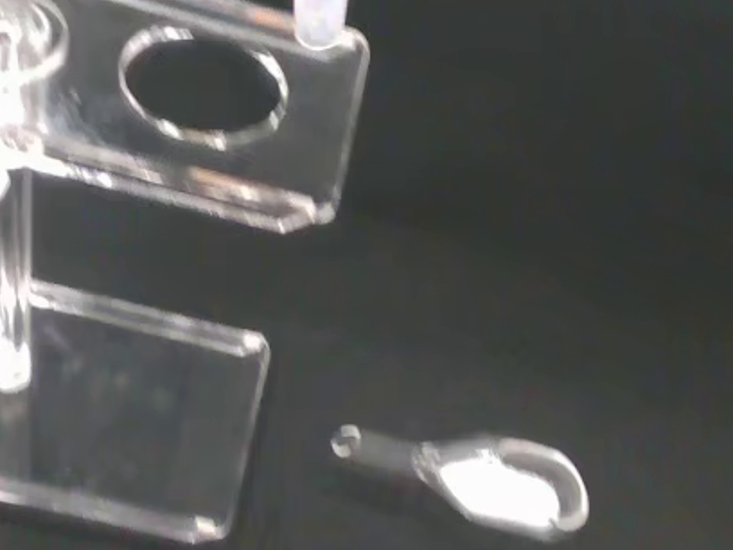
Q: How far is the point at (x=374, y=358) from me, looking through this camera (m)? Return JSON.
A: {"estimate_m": 0.488}
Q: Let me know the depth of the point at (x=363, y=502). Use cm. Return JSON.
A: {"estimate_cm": 44.3}
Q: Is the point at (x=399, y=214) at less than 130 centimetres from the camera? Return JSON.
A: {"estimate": true}
